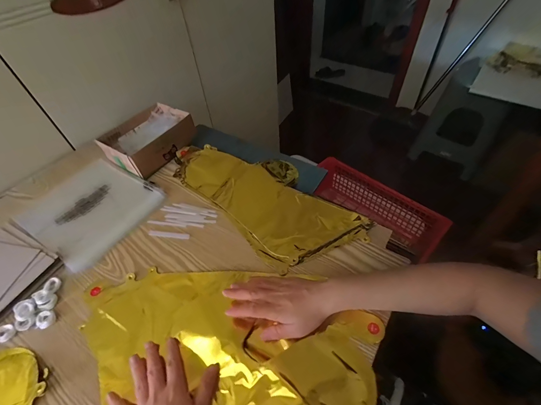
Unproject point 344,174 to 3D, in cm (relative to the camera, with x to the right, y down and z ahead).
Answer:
(28.4, -10.7, 102.7)

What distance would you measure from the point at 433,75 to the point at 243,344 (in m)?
2.05

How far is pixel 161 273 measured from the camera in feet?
1.49

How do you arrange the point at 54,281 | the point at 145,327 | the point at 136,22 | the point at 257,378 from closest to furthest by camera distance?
the point at 257,378 → the point at 145,327 → the point at 54,281 → the point at 136,22

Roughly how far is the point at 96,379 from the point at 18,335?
152 millimetres

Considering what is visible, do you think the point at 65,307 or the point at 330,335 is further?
the point at 65,307

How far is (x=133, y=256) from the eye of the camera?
48.0cm

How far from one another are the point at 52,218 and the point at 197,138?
349 millimetres

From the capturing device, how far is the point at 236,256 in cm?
46.6

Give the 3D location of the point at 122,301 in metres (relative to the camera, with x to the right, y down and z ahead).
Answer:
(-0.237, 0.158, 0.426)

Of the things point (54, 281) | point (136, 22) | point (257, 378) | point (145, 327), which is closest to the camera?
point (257, 378)

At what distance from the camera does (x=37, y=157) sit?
2.211 ft

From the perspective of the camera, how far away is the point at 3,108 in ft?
1.98

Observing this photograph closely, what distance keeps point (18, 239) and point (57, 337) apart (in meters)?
0.23

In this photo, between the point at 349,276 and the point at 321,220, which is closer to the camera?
the point at 349,276

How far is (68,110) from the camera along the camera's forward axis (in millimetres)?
639

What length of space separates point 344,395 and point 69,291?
1.463 feet

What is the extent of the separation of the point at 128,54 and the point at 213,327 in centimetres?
63.9

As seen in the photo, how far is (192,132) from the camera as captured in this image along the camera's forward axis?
0.66 metres

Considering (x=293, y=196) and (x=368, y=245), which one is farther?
(x=293, y=196)

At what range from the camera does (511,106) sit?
1369 millimetres

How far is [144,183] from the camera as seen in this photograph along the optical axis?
23.15 inches

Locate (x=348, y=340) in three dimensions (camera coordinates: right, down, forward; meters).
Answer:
(0.108, 0.192, 0.371)
